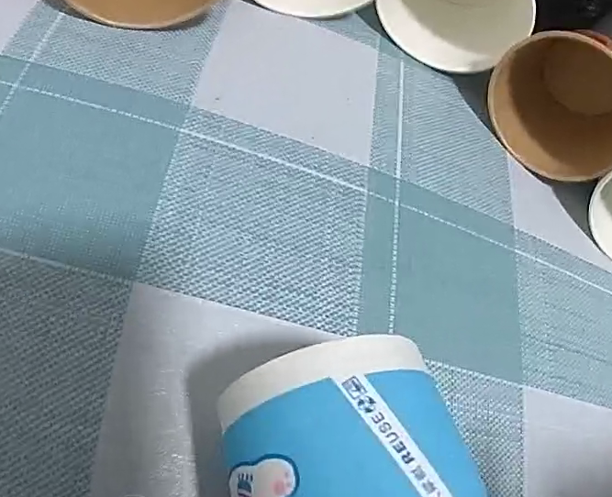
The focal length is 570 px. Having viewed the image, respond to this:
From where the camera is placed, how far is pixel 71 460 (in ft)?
0.422

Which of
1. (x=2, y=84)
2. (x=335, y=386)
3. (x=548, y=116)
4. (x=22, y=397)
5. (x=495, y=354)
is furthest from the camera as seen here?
(x=548, y=116)

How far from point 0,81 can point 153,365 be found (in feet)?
0.376

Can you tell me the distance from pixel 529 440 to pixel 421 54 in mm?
184

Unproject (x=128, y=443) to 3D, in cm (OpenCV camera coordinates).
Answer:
(-4.7, 4.9, 13.7)

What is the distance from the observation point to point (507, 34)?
0.797 ft

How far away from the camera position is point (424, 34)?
26.1cm

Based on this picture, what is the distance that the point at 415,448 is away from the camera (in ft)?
0.342

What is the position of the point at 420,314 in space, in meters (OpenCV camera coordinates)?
(0.040, 0.022, 0.193)

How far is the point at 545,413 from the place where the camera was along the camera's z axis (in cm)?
19.5

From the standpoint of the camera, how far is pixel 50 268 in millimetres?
150

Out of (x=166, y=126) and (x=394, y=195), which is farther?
(x=394, y=195)

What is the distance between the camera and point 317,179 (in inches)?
7.98

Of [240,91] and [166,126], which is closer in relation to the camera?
[166,126]

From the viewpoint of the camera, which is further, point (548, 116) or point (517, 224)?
point (548, 116)

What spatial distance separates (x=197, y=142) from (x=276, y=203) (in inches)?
1.36

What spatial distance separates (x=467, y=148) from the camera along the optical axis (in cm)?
24.6

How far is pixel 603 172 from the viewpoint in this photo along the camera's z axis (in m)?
0.236

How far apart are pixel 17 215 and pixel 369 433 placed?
11.9 centimetres

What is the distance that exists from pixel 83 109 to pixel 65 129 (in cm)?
1.1

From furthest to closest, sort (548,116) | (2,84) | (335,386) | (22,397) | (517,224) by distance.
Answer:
(548,116)
(517,224)
(2,84)
(22,397)
(335,386)

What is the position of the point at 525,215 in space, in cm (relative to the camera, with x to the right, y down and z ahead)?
(9.8, -1.8, 24.2)

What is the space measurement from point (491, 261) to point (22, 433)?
0.179m
